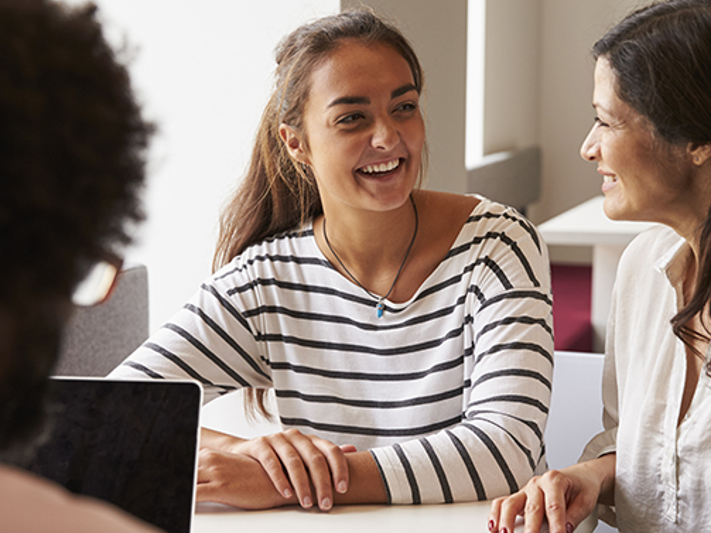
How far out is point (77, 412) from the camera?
0.80 m

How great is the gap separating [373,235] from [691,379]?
50 centimetres

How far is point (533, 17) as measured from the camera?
5.54m

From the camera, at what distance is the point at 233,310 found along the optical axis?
136cm

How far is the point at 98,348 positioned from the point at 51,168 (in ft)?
6.99

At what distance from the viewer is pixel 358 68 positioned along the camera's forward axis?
1.33 metres

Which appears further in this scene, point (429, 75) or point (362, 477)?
point (429, 75)

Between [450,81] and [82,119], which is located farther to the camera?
[450,81]

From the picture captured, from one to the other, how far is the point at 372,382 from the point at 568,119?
4635 millimetres

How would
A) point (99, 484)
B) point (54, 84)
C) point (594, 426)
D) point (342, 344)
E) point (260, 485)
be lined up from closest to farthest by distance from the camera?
point (54, 84) < point (99, 484) < point (260, 485) < point (342, 344) < point (594, 426)

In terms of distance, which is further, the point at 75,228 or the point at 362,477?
the point at 362,477

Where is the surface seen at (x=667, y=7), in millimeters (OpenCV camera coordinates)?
(387, -321, 1125)

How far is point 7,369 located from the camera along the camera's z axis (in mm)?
335

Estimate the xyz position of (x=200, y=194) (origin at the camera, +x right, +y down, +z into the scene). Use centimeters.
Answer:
(-42, -19, 247)

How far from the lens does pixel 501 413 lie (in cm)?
112

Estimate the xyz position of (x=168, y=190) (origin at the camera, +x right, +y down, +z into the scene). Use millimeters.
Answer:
(-505, -207, 2497)

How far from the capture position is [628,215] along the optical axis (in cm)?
121

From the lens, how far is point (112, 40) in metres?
0.37

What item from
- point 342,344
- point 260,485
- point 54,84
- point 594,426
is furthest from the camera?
point 594,426

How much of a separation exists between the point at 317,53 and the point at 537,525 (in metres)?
0.76

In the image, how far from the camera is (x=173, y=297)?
102 inches

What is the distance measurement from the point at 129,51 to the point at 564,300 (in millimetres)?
4280

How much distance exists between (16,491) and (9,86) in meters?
0.13
